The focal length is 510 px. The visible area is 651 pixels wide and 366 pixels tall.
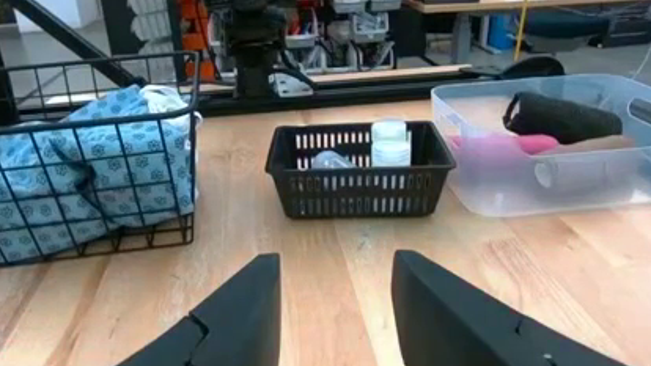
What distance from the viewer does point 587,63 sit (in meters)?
3.28

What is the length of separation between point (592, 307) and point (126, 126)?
33.7cm

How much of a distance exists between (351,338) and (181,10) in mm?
2396

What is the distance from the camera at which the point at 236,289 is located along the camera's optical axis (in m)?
0.08

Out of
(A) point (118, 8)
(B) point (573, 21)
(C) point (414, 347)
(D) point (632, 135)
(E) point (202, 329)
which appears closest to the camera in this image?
(E) point (202, 329)

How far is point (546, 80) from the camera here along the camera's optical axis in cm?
53.4

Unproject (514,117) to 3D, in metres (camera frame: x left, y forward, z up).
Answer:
(-0.183, 0.513, 0.064)

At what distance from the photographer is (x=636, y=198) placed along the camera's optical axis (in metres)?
0.45

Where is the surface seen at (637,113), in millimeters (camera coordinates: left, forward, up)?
(-292, 500, 65)

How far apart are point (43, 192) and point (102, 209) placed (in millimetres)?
44

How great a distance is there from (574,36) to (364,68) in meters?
1.38

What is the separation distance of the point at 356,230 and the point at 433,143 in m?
0.11

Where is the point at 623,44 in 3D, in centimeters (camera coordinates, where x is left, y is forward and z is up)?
(-199.4, 357.5, 93.0)

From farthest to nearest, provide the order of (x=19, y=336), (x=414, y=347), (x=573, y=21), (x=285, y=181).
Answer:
(x=573, y=21)
(x=285, y=181)
(x=19, y=336)
(x=414, y=347)

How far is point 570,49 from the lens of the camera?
2938 millimetres

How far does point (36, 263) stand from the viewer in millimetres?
397

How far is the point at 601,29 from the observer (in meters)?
2.81

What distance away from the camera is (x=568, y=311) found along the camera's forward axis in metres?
0.34

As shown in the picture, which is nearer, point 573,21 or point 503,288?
point 503,288

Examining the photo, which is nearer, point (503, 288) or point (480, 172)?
point (503, 288)

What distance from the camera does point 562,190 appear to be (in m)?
0.43
